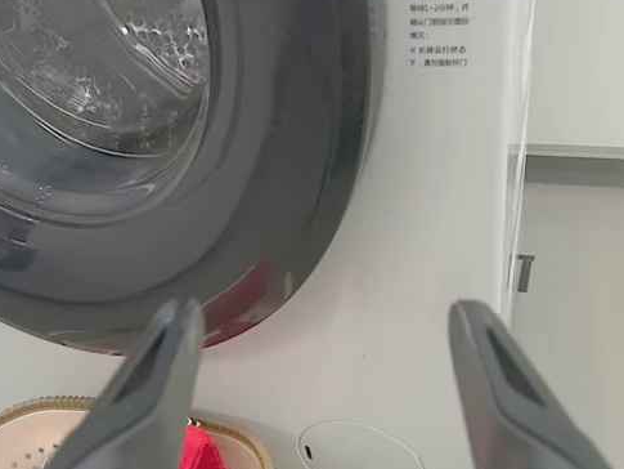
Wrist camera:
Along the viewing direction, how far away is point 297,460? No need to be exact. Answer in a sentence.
Point 297,460 has a depth from the camera of 55 cm.
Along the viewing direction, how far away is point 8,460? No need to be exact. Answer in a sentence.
Point 8,460 has a depth from the camera of 54 cm.
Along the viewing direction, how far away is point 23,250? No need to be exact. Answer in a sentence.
Point 23,250 has a depth from the camera of 46 cm.
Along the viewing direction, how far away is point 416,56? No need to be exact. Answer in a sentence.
Point 416,56 has a depth from the camera of 33 cm.
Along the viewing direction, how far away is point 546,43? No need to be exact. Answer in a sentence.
Point 546,43 has a depth from the camera of 90 cm.
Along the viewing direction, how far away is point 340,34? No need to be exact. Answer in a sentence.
Point 340,34 has a depth from the camera of 28 cm.
